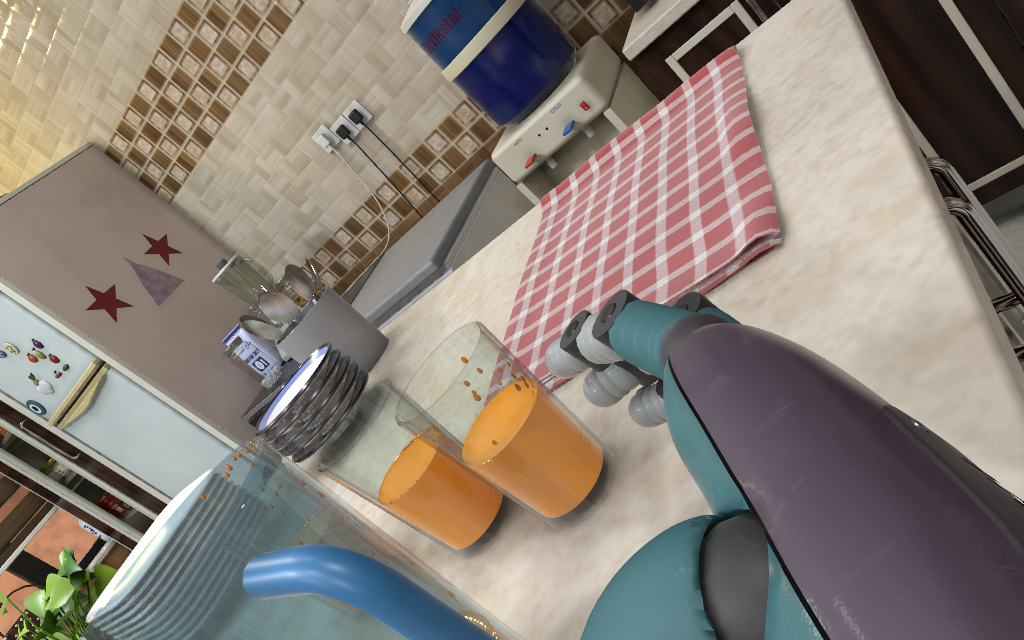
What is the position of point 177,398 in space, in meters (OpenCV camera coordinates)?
(-1.244, 0.292, 2.554)

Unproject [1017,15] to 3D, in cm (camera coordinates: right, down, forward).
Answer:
(96.2, -57.9, 130.6)

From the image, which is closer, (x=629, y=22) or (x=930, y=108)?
(x=930, y=108)

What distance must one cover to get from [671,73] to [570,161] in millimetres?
599

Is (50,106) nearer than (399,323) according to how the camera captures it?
No

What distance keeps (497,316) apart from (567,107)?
123.6 cm

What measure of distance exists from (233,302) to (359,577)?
294.7cm

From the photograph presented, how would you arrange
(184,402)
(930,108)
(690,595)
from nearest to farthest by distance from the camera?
(690,595) < (930,108) < (184,402)

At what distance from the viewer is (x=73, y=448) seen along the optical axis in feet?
9.690

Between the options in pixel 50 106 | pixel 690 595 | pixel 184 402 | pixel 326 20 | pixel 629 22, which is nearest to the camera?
pixel 690 595

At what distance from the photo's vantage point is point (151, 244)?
2770 millimetres

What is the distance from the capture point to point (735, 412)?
10.7 centimetres

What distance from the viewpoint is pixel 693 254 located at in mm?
497

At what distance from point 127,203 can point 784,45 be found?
9.222 feet

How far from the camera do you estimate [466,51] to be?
5.966ft

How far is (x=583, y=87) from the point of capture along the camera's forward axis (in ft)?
5.891

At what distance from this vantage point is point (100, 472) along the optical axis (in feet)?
9.964

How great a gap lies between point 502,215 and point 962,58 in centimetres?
124.8

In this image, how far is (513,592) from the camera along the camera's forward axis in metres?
0.395

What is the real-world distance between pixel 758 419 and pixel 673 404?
21mm

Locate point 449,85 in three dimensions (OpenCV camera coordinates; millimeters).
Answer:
(-208, -780, 2284)

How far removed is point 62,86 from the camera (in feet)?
8.717

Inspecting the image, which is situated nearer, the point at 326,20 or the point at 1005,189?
the point at 1005,189
